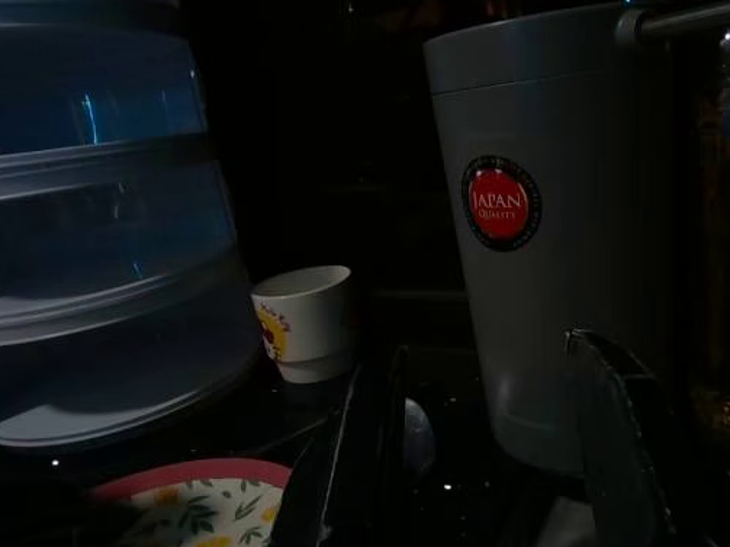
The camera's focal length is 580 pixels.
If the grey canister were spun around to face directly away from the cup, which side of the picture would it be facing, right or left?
right

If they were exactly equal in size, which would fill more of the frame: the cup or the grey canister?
the grey canister

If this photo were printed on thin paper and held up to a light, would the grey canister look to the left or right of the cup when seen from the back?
left

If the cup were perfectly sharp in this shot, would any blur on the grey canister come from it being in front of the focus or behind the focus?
in front of the focus

